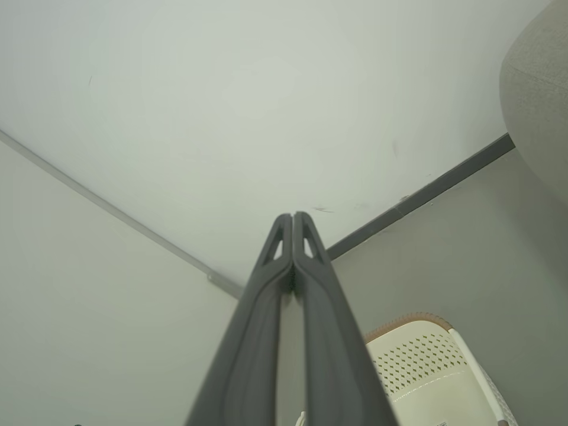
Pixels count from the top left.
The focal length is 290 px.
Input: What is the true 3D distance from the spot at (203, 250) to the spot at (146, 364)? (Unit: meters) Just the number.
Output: 0.438
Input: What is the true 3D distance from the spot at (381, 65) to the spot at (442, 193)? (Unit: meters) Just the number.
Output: 0.398
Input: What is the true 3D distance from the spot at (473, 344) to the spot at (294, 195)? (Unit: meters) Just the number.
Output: 0.585
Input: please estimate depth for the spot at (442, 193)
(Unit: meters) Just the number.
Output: 0.844
